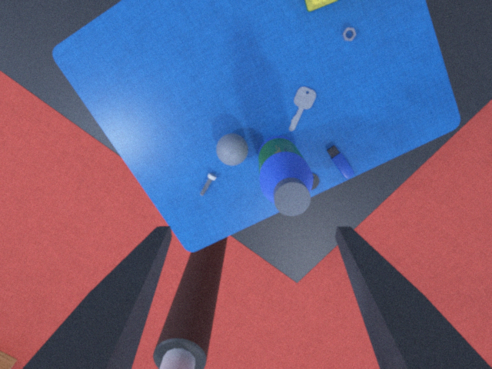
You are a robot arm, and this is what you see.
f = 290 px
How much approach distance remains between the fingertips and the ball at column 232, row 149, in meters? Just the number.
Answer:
0.187
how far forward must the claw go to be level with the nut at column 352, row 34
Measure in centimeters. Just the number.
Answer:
24.4
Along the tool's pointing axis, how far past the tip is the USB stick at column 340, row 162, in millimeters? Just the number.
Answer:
210
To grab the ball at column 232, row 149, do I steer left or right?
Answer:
left
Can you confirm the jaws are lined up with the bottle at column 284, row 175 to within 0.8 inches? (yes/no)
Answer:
No.
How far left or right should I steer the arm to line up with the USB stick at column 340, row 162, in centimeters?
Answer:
right: 11.6
